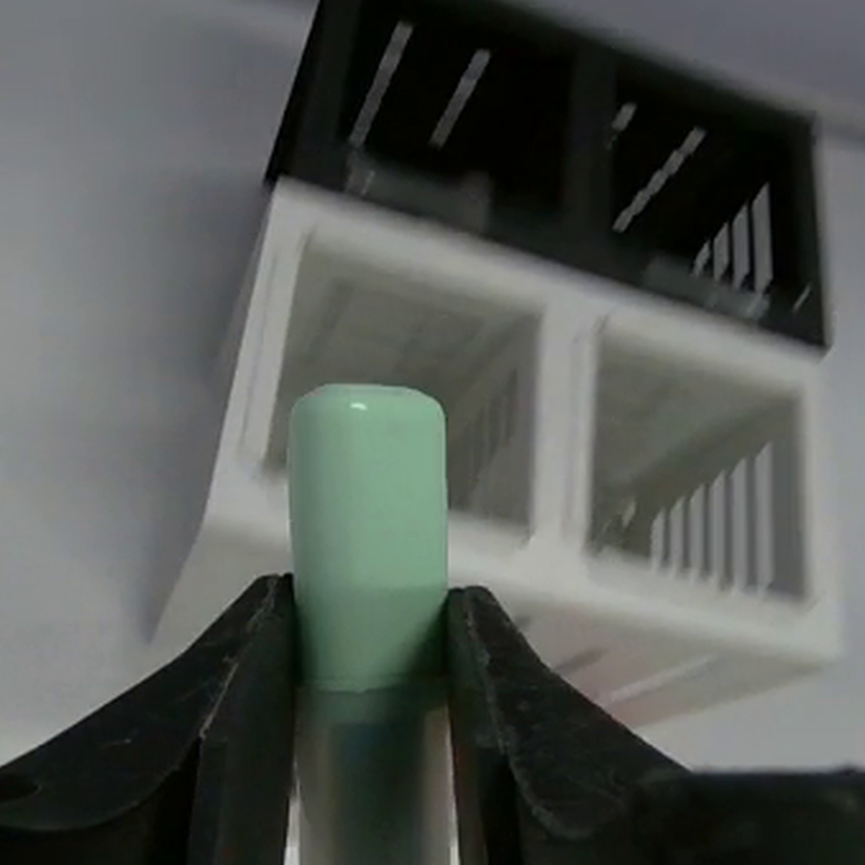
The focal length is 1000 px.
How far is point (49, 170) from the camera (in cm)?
41.4
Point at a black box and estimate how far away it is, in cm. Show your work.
Pixel: (461, 108)
Edges: (302, 56), (816, 213)
Apparent size = sqrt((816 - 302)^2 + (213 - 56)^2) = 537 px
True size ≈ 19.4 cm
Depth = focal length * true size / apparent size = 1000 * 19.4 / 537 = 36.1 cm
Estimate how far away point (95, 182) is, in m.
0.419
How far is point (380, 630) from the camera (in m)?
0.135
